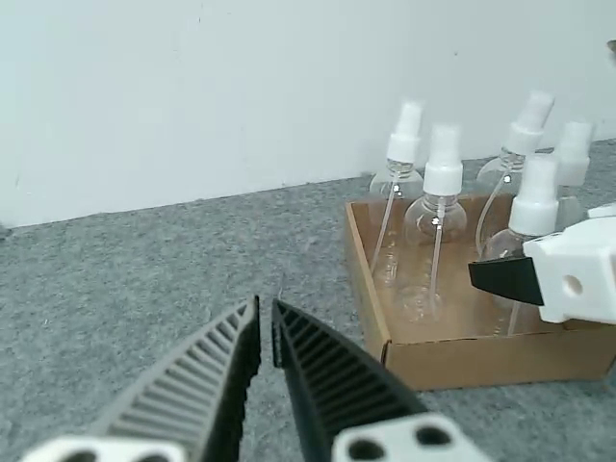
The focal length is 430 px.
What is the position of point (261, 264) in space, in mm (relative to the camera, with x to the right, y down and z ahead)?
(-38, 24, 364)

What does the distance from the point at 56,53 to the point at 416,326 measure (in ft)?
1.376

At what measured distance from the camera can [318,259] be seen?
1.200 ft

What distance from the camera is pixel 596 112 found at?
555 mm

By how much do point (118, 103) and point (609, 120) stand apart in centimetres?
59.5

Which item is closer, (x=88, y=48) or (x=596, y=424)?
(x=596, y=424)

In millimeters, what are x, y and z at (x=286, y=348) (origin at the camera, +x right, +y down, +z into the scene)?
(-5, 29, 112)

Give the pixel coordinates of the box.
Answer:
(461,355)

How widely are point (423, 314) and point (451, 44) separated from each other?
32.1 centimetres

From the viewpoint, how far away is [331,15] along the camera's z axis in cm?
44.3

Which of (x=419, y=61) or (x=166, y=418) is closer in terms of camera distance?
(x=166, y=418)

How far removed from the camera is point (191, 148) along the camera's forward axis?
0.500m

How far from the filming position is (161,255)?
380mm

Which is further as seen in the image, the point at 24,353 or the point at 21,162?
the point at 21,162

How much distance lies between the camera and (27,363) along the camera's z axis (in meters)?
0.291

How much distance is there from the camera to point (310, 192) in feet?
1.488

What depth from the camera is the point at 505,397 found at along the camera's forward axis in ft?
0.832

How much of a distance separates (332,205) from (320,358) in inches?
13.12
